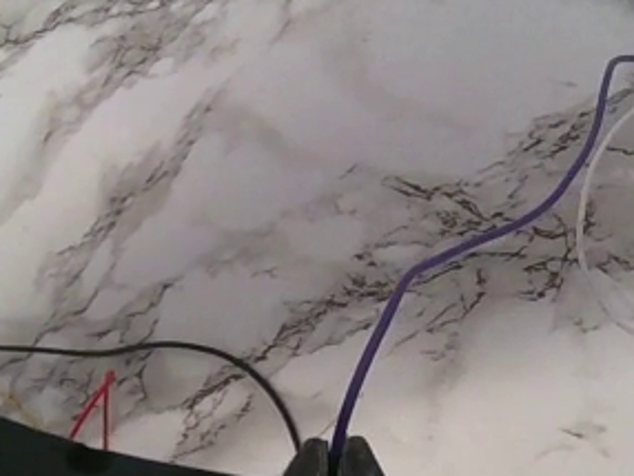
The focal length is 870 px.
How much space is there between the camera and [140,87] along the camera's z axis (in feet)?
1.29

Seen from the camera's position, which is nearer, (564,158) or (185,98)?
(564,158)

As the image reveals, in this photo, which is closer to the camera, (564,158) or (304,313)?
(564,158)

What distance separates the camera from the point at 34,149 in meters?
0.42

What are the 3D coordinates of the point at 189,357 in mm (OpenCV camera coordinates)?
(-53, 50, 363)

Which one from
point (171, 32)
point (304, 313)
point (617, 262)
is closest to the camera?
point (617, 262)

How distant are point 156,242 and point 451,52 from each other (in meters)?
0.15

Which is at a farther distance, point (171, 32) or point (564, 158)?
point (171, 32)

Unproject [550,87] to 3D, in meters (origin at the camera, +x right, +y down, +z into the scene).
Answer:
(0.081, -0.051, 0.305)

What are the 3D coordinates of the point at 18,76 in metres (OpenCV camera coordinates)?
(-0.142, -0.076, 0.432)

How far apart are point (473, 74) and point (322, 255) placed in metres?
0.09

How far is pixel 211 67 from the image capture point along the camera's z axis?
376mm

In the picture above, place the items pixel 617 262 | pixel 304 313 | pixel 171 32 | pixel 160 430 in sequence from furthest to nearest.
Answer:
1. pixel 171 32
2. pixel 160 430
3. pixel 304 313
4. pixel 617 262

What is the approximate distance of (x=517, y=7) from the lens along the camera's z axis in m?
0.31

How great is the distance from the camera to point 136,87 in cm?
39.5

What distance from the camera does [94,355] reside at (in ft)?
1.27

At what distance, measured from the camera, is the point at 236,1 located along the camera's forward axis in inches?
14.75

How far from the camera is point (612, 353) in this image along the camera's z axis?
0.922 ft

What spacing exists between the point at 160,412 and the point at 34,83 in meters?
0.17

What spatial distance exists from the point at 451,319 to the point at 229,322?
95 millimetres

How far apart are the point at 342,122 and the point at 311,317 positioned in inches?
2.98

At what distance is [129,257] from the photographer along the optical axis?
0.39 m

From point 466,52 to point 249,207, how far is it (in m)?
0.10
